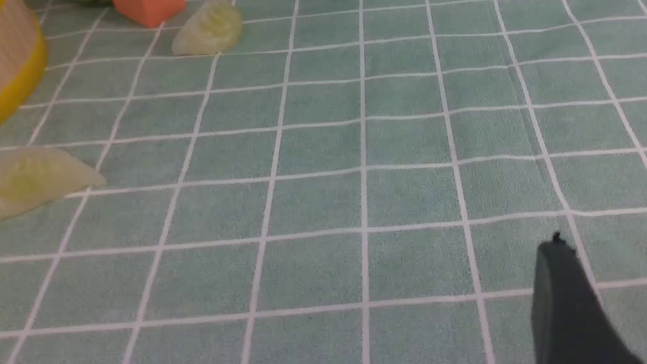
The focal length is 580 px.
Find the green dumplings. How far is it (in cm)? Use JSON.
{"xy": [26, 184], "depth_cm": 29.0}
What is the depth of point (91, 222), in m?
0.288
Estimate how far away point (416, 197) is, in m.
0.286
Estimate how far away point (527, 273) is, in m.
0.251
